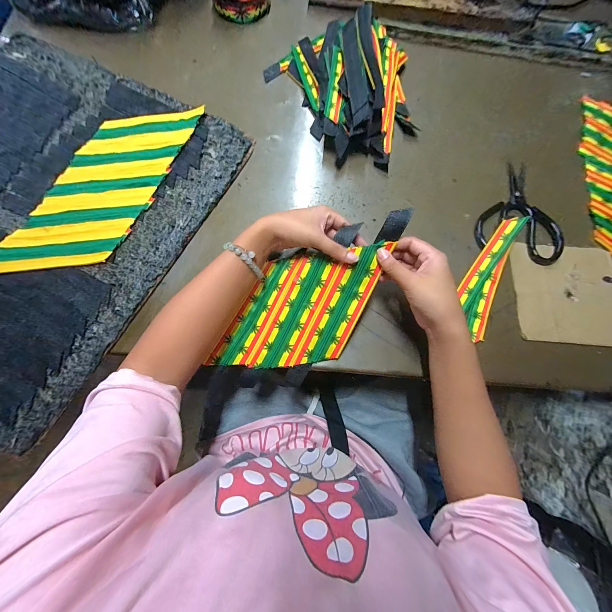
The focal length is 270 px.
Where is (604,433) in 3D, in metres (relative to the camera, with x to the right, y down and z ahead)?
(0.449, 0.191, 0.401)

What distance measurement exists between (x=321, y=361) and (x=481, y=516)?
22.9 cm

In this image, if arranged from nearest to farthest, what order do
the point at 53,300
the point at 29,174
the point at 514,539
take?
1. the point at 514,539
2. the point at 53,300
3. the point at 29,174

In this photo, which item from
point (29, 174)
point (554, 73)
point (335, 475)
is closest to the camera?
point (335, 475)

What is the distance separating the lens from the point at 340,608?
0.578 ft

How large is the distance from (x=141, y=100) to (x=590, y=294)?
2.647ft

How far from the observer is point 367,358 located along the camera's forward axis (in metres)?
0.375

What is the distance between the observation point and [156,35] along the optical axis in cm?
54.2

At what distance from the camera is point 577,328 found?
394 mm

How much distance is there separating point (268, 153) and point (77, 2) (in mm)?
481

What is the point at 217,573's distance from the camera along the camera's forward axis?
176mm

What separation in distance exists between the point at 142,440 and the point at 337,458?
0.866 feet

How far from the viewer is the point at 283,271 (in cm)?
37.4

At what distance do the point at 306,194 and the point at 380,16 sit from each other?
1.412 ft

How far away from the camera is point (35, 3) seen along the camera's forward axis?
19.78 inches

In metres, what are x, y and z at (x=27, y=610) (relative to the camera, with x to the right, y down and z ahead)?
(-0.140, 0.153, 0.134)

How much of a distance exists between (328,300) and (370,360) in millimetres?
105

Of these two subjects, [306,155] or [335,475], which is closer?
[335,475]

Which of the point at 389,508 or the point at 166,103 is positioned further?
the point at 166,103

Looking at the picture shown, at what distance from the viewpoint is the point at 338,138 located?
421 millimetres

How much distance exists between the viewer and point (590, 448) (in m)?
0.414

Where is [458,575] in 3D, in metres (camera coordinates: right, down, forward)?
(0.134, 0.237, 0.235)
